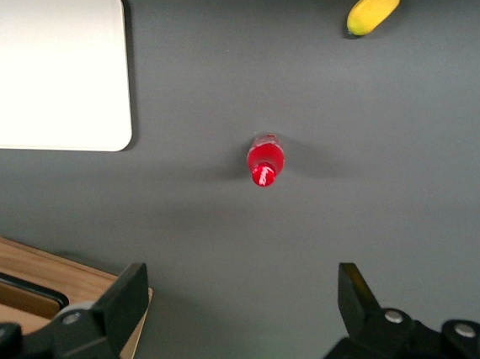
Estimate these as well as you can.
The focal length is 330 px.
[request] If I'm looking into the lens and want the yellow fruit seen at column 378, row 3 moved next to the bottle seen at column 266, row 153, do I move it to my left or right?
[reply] Right
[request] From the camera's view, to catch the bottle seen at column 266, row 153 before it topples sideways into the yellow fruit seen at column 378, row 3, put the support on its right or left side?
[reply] Right
